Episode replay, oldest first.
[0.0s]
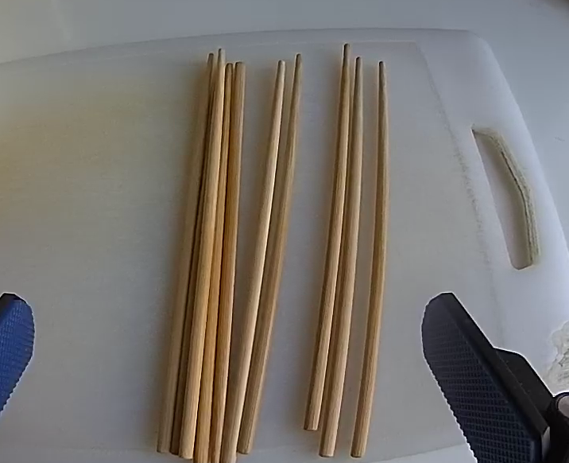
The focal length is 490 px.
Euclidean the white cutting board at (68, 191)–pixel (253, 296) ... 12.7 cm.
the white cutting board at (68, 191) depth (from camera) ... 26.7 cm.
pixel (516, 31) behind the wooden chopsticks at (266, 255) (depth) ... 10.0 cm.
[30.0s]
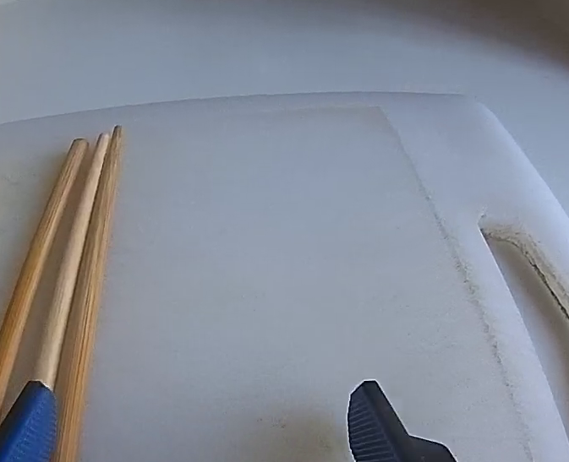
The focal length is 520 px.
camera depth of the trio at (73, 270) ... 15.2 cm.
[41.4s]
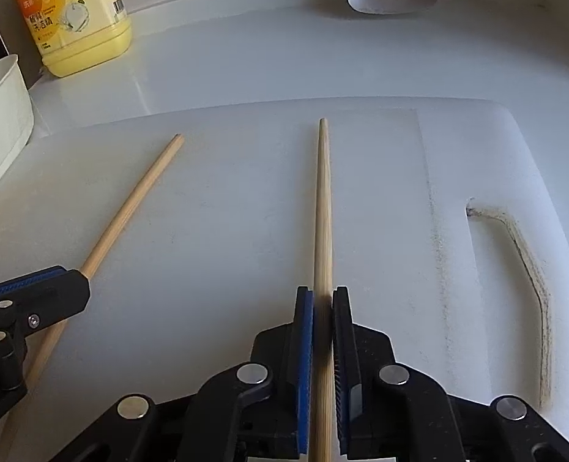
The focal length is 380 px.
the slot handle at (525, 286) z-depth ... 12.5 cm.
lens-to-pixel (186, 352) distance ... 13.3 cm.
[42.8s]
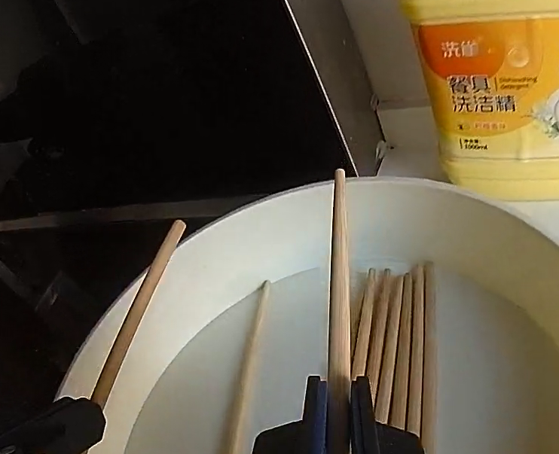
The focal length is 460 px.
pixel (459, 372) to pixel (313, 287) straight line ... 10.7 cm.
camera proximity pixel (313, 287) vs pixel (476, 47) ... Pixel (476, 47).
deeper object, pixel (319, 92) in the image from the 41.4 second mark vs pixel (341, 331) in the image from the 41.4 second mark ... Pixel (319, 92) in the image from the 41.4 second mark.
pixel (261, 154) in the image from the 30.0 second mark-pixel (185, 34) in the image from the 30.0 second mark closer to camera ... Pixel (261, 154) in the image from the 30.0 second mark.
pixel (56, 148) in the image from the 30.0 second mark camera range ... 20.3 cm.
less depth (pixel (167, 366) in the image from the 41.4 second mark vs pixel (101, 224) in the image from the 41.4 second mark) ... Pixel (167, 366) in the image from the 41.4 second mark.
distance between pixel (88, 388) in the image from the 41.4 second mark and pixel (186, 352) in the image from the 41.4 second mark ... 4.8 cm.
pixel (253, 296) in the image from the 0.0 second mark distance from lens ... 24.3 cm.
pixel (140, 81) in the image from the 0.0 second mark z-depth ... 29.9 cm.
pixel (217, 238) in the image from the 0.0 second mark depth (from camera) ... 25.4 cm.
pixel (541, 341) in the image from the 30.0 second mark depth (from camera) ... 14.8 cm.
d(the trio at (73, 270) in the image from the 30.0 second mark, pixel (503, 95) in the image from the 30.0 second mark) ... 24.5 cm.
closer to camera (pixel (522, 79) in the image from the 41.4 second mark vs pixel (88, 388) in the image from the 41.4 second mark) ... Pixel (88, 388) in the image from the 41.4 second mark.
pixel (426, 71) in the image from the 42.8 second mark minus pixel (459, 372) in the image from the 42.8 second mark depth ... 4.9 cm.
